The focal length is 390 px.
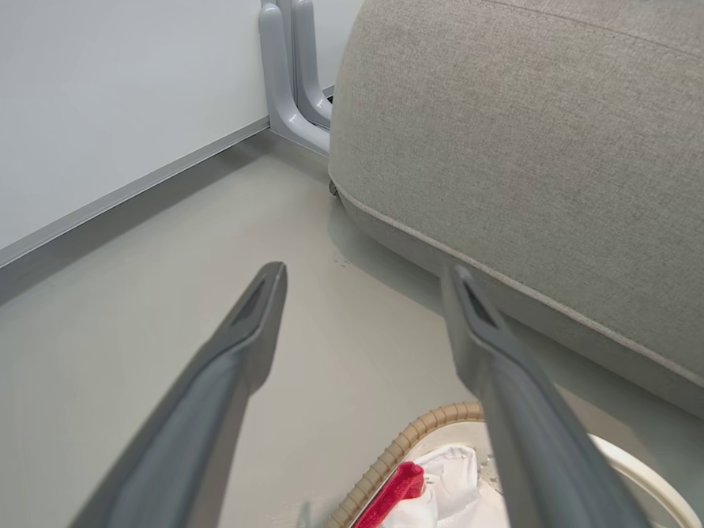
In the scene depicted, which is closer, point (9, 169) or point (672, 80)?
point (672, 80)

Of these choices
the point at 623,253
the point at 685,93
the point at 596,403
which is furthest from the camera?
the point at 596,403

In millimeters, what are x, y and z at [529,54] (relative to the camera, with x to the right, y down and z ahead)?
(120, -141, 264)

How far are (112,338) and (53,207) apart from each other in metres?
0.186

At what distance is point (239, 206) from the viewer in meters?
0.542

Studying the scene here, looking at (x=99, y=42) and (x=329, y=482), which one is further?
(x=99, y=42)

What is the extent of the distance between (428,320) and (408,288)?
0.051 m

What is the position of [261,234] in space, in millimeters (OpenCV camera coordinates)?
(-117, -38, 506)

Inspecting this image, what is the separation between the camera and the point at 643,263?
0.288 metres

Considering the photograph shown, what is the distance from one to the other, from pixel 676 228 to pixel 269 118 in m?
0.553

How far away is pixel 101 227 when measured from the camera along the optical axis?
487 mm

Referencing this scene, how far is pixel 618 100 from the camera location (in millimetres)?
248

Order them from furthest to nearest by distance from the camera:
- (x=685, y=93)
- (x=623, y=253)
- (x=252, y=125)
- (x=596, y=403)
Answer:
(x=252, y=125), (x=596, y=403), (x=623, y=253), (x=685, y=93)

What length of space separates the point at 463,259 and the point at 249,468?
0.883ft

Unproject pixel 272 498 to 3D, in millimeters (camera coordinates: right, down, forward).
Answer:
(-62, 182, 291)

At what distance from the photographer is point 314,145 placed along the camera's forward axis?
59.4cm

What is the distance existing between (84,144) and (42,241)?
4.80 inches

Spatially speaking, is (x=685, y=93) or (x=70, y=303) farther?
(x=70, y=303)

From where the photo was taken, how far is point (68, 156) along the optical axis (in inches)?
16.85

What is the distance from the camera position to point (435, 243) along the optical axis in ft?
1.305

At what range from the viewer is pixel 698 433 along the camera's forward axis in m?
0.366

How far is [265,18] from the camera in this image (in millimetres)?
522

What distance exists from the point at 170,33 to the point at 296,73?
0.661ft
